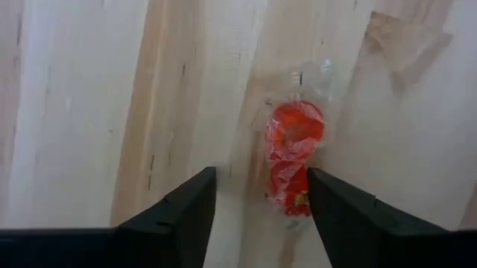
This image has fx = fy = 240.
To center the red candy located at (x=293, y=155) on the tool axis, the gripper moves 12 mm to the right and 12 mm up.
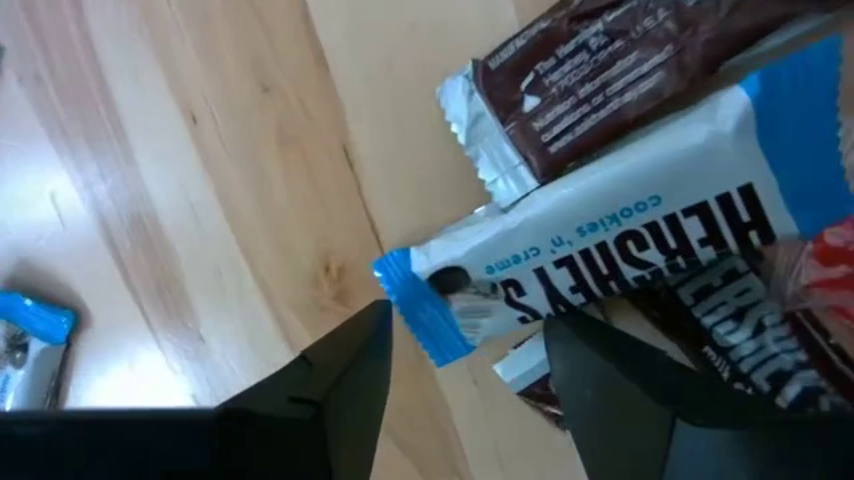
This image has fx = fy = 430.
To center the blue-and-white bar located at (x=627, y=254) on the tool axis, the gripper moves 29 mm to the right and 24 mm up.
